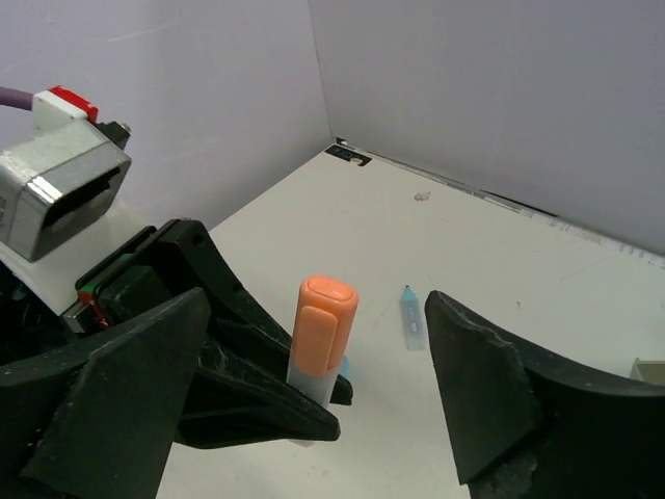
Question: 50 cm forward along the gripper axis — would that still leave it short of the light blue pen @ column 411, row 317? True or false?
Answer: False

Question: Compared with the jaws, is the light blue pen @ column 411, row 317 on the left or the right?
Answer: Right, I think.

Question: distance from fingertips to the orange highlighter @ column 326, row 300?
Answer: roughly 0.5 cm

